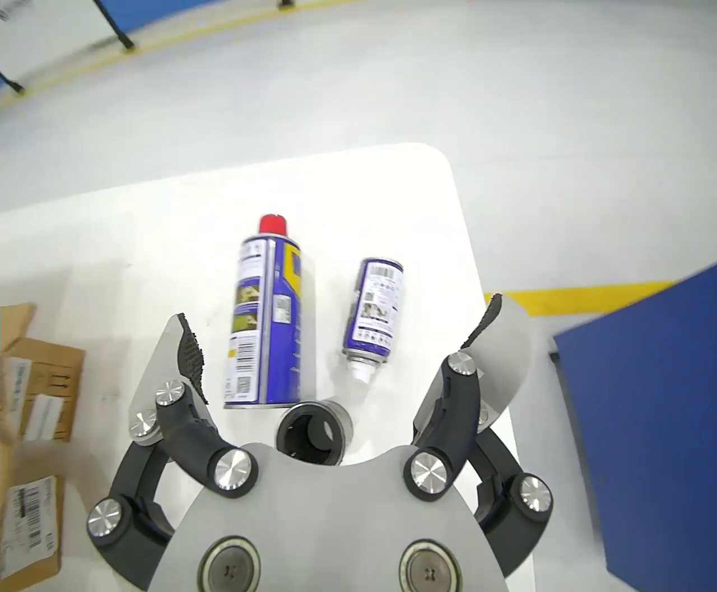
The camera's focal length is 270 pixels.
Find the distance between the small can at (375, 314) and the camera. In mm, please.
approx. 239 mm
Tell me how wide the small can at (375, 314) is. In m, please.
approx. 0.042 m
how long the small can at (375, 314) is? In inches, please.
approx. 4.5 in
